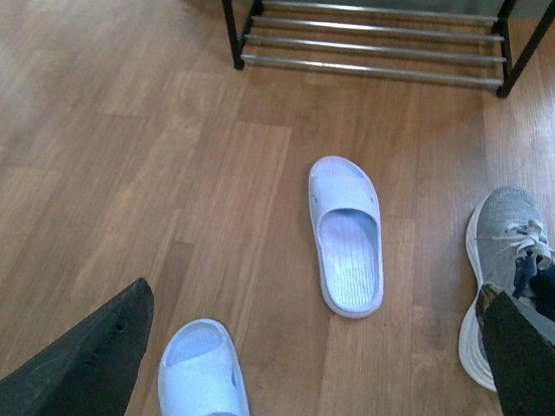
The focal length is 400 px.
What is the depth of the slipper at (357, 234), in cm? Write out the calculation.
Real span ≈ 9.2 cm
Opposite edges: (316, 241), (380, 231)
Apparent span = √((380 - 316)² + (241 - 231)²) = 65 px
Distance from the camera = focal length · real span / apparent span = 400 · 9.2 / 65 = 56.6 cm
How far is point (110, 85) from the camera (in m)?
0.76
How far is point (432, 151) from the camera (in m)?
0.65
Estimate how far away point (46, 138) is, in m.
0.72
